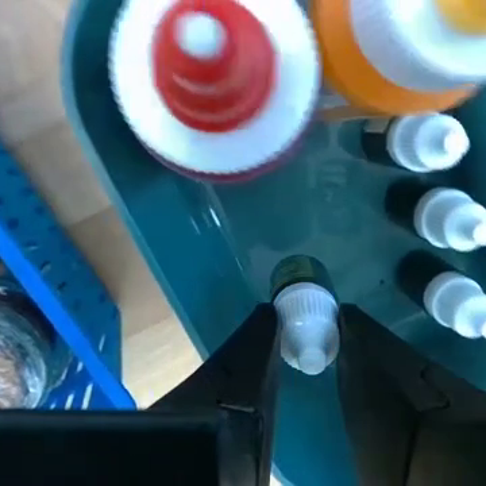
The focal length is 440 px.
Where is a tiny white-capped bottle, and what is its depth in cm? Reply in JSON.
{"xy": [419, 142], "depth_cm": 11.9}
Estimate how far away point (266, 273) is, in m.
0.17
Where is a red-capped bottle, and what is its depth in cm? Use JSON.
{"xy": [215, 58], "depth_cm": 5.1}
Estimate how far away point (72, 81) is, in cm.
8.8
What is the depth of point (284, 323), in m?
0.10
